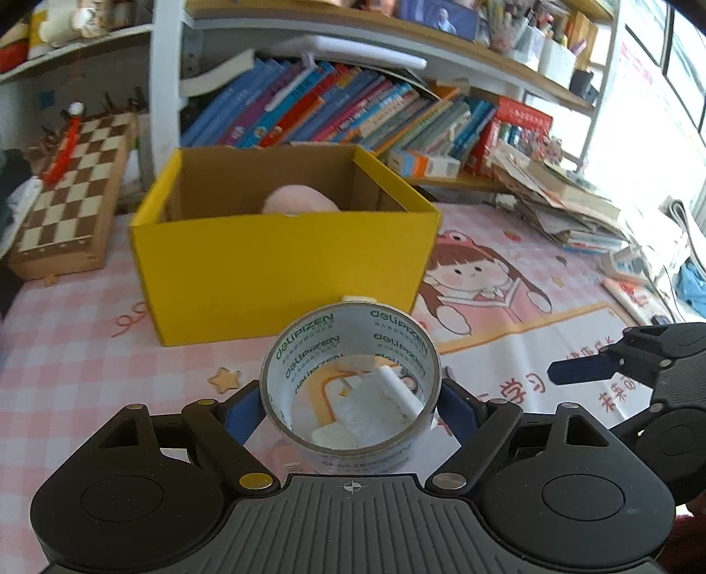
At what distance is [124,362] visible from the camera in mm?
230

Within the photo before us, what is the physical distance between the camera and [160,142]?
37.5cm

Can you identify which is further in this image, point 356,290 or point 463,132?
point 463,132

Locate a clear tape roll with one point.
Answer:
[353, 349]

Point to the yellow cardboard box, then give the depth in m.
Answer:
[282,269], 0.238 m

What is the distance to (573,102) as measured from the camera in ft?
1.88

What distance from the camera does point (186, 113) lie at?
0.44 meters

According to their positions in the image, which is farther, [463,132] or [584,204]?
[463,132]

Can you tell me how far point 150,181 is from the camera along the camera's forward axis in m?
0.47

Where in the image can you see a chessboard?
(70, 198)

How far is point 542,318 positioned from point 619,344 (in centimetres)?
21.3

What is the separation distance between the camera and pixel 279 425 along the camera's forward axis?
11.8cm

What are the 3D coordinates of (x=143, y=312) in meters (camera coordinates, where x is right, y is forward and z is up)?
(-0.206, 0.276, -0.008)

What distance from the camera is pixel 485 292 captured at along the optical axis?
38.8 cm

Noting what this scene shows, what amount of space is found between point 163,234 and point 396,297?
20.3cm

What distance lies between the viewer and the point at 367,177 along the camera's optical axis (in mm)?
374

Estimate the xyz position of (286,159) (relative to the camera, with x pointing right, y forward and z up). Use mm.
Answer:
(-85, 379, 182)

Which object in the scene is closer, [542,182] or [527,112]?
[542,182]

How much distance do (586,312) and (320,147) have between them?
17.27 inches

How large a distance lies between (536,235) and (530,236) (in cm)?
2.5
